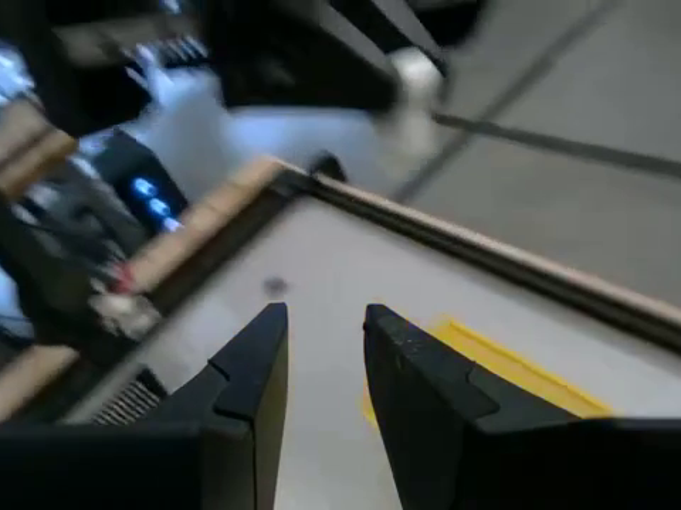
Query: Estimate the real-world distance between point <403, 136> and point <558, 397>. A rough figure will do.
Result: 30cm
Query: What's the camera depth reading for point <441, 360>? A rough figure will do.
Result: 8cm
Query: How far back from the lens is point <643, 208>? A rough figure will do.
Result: 148cm
